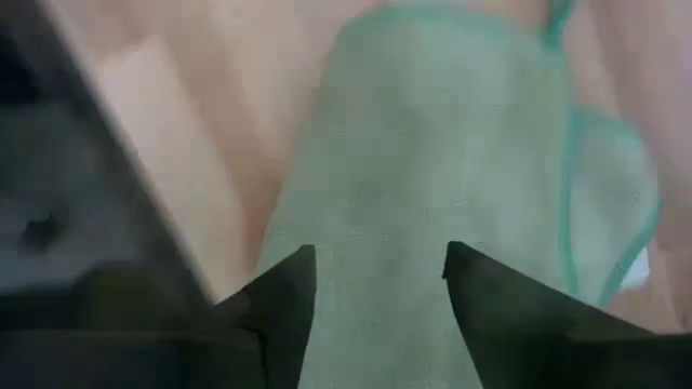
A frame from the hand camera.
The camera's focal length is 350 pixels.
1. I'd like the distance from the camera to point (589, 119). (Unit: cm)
17.6 centimetres.
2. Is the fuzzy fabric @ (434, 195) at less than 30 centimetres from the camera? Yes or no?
Yes.
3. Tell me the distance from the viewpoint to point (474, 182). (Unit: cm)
17.1 centimetres.
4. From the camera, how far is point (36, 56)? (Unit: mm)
149 millimetres.
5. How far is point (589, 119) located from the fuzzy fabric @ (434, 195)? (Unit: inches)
3.5 inches.
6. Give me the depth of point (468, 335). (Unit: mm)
91 millimetres.
